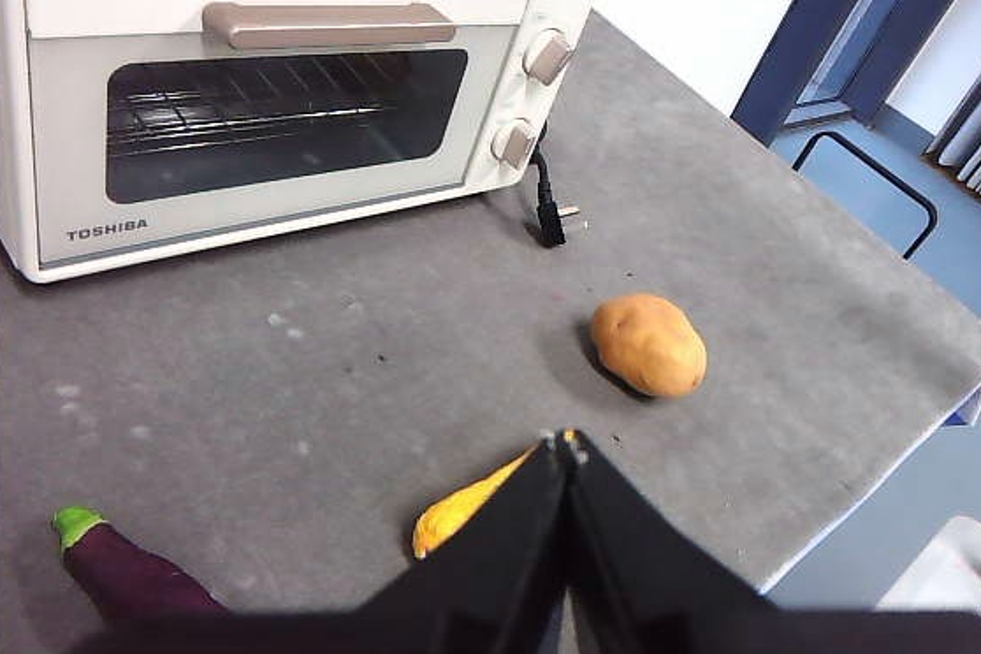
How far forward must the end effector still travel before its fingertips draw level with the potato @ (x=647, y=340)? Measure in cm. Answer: 39.5 cm
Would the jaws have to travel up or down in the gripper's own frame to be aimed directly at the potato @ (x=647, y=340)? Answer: down
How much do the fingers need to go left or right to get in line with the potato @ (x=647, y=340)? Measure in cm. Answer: right 5.5 cm
